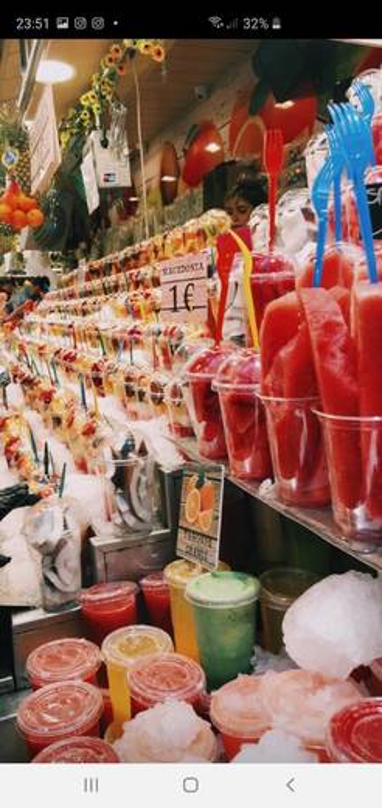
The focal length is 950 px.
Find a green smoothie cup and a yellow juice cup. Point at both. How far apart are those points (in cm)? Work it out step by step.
Green smoothie cup: pixel (224, 622), depth ~ 101.4 cm
Yellow juice cup: pixel (125, 659), depth ~ 103.8 cm
Difference across the image ~ 11.7 cm
Depth difference = 103.8 - 101.4 = 2.4 cm
Total distance = sqrt(difference across the image**2 + depth difference**2) = sqrt(11.7**2 + 2.4**2) = 11.9 cm
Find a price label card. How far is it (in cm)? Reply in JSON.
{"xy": [201, 515], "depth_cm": 109.6}
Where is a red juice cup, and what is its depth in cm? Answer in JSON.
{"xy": [244, 415], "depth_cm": 93.5}
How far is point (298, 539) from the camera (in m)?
1.109
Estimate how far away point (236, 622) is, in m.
1.017
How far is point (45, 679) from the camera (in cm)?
104.1
